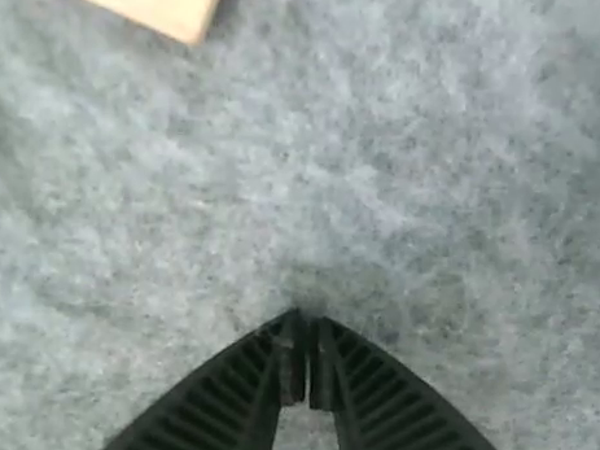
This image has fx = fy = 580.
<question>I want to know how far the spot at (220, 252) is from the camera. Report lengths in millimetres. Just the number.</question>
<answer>115</answer>
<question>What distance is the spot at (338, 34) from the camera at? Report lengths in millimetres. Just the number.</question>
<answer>104</answer>
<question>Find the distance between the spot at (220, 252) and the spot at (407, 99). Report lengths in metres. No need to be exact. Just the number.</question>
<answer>0.05</answer>
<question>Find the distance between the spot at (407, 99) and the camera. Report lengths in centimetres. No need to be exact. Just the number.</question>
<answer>11</answer>
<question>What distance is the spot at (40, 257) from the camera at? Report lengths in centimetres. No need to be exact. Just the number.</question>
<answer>12</answer>
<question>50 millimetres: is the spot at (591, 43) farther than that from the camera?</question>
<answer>yes</answer>
